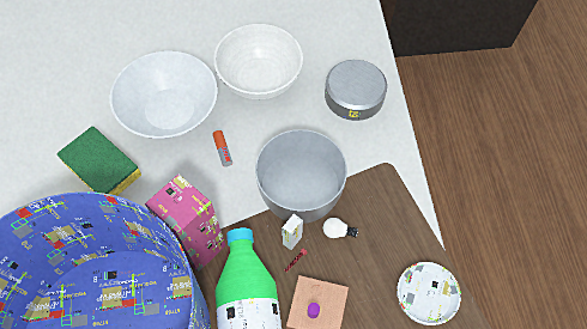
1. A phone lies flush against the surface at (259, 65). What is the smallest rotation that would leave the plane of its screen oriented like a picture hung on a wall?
roughly 88 degrees
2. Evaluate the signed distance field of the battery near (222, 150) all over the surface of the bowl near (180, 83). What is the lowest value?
roughly 2.2 cm
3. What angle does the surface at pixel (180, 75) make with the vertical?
roughly 47 degrees
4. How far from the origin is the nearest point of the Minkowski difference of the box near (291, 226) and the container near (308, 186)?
roughly 0.5 cm
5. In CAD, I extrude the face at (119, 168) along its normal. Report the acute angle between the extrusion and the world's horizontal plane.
roughly 90 degrees
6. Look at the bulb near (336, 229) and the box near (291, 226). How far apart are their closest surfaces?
roughly 2.7 cm
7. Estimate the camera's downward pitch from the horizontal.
roughly 62 degrees
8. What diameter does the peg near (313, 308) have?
roughly 1.4 cm
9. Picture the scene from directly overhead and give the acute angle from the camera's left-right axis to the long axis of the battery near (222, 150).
roughly 71 degrees
